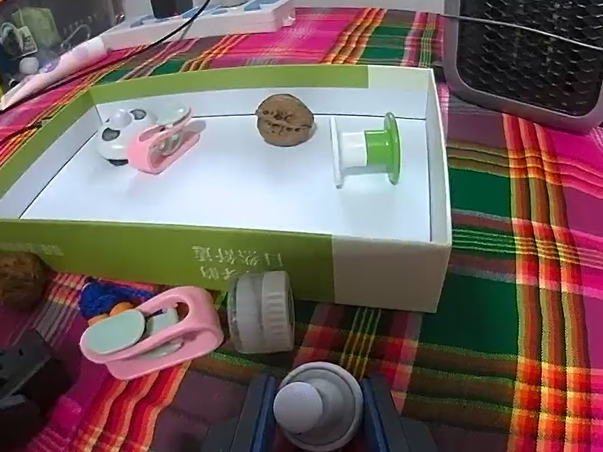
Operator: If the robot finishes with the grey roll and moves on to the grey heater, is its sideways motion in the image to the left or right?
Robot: Right
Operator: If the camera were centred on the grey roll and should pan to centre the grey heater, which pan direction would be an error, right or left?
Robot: Left
